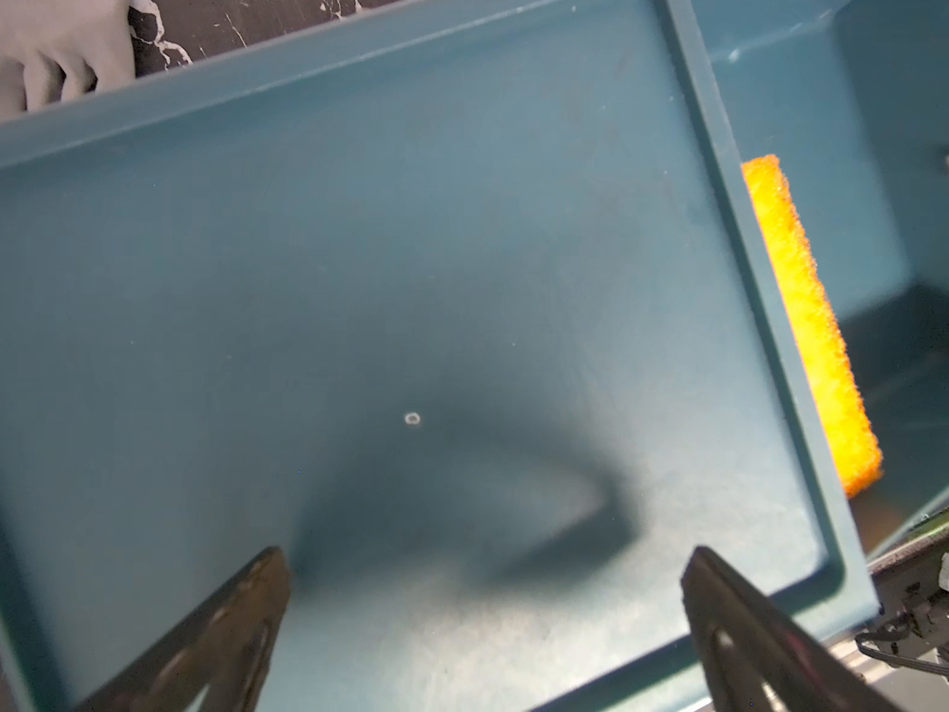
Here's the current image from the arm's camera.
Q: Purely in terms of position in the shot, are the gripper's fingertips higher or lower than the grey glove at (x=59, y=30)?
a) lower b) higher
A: a
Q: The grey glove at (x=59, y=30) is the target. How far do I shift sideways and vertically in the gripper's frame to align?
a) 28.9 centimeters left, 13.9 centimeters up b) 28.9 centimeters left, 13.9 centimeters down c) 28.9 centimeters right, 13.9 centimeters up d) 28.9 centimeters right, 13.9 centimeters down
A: a
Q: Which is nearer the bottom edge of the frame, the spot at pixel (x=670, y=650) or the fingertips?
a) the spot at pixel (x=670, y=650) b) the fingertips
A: a
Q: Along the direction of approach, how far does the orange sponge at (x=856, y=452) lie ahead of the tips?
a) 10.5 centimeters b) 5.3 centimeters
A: b
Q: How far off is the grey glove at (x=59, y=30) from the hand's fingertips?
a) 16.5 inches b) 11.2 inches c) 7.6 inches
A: a
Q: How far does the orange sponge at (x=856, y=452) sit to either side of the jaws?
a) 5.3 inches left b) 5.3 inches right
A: b
